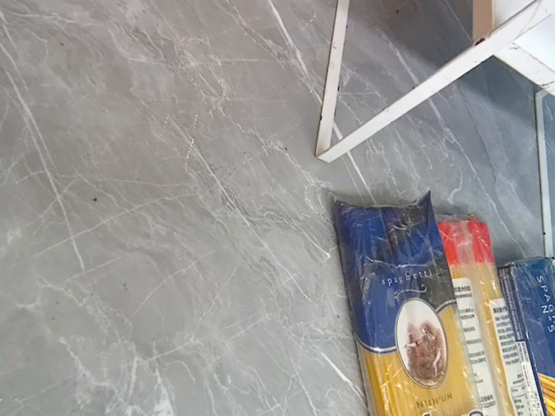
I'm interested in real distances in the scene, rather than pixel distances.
Q1. need distance point x=507, y=179 to point x=20, y=315
Tell me briefly.
A1. Straight line: 44.8 centimeters.

Q2. If you measured straight from point x=540, y=218 to point x=400, y=184 with a ruler, what would you get? Answer in a sentence.
A2. The distance is about 19.5 centimeters.

Q3. If you measured straight from point x=258, y=43 to point x=9, y=413 with a ruler, what would you get? Answer in a sentence.
A3. My estimate is 28.3 centimeters.

Q4. Farther one, point x=258, y=43 or point x=20, y=315? Answer in a sentence.
A4. Point x=258, y=43 is more distant.

Q5. Determine whether point x=400, y=184 is positioned farther from the camera than point x=129, y=47. Yes or no?
A5. Yes.

Q6. How far off is point x=540, y=218 from whoever took this picture? Answer in a sentence.
A6. I'd estimate 47.0 centimeters.

Q7. camera to point x=9, y=413 distance pls
Answer in a sentence.
A7. The depth is 22.4 centimeters.

